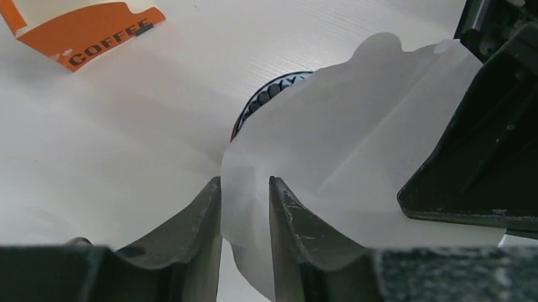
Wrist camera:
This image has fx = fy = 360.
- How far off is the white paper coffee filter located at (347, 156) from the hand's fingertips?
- about 7.0 centimeters
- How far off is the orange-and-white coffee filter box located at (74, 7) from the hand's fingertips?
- about 25.0 centimeters
